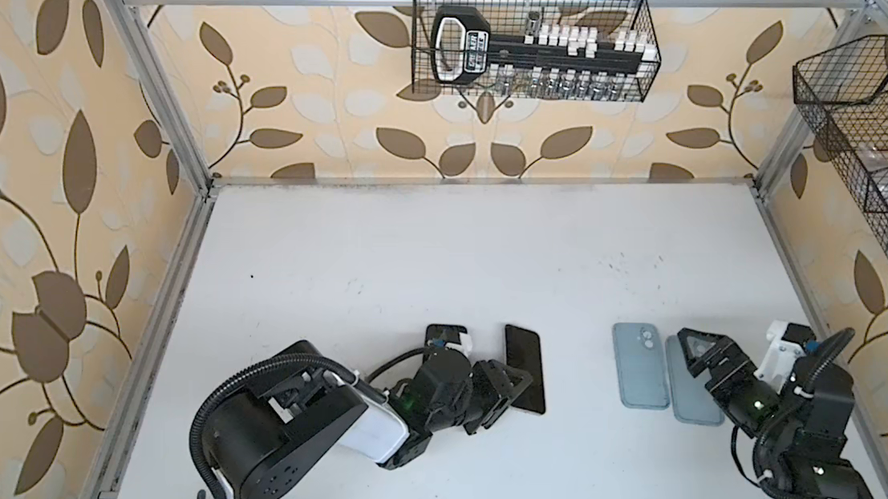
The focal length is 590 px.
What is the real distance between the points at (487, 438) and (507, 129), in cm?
59.2
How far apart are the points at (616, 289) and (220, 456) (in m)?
0.763
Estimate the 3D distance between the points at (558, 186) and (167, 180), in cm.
78.1
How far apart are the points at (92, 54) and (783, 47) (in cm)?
113.0
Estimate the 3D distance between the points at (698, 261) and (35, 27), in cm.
111.2
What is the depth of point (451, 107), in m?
1.126
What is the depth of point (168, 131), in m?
1.141
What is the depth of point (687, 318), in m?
1.032
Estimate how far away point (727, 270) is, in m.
1.088
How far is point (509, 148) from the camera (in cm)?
120.6
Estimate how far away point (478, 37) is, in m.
0.833
